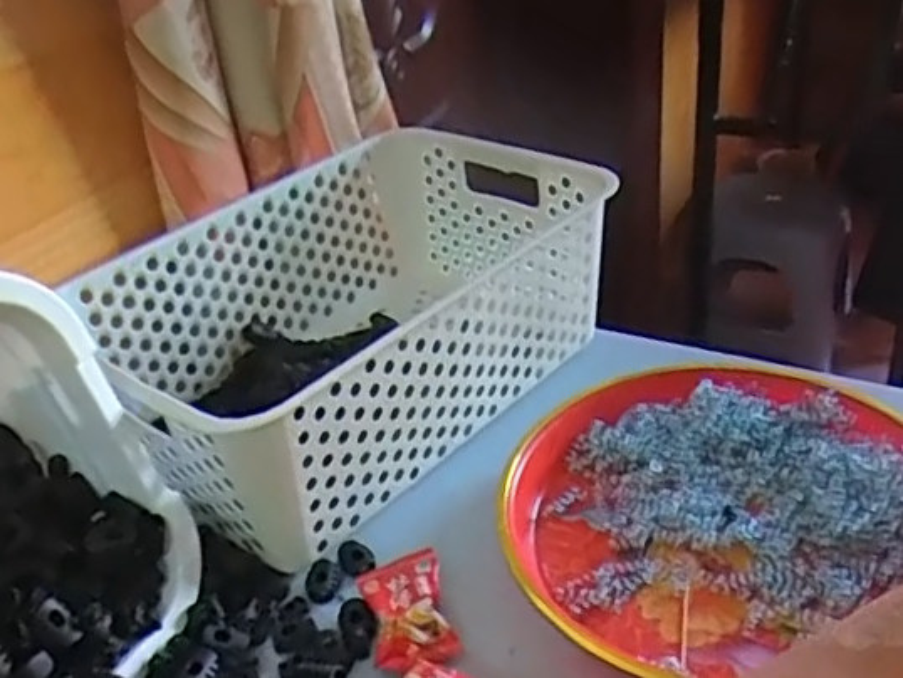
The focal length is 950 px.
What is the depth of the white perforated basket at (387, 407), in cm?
57.2
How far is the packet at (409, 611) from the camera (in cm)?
44.2
